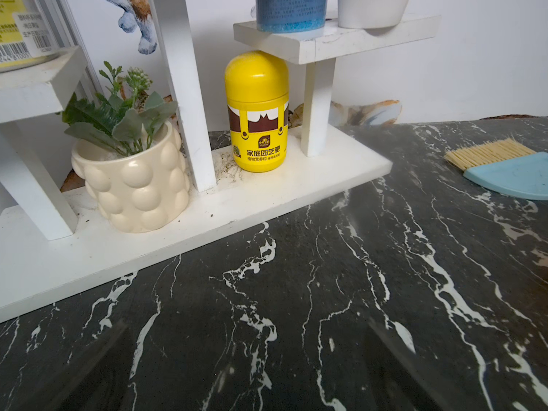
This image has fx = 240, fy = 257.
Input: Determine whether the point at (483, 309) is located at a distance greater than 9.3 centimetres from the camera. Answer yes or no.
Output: Yes
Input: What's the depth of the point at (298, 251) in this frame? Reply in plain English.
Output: It's 23.9 centimetres away.
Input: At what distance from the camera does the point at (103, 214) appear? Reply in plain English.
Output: Looks like 22.7 centimetres.
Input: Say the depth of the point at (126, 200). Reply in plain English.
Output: Maybe 21.1 centimetres.
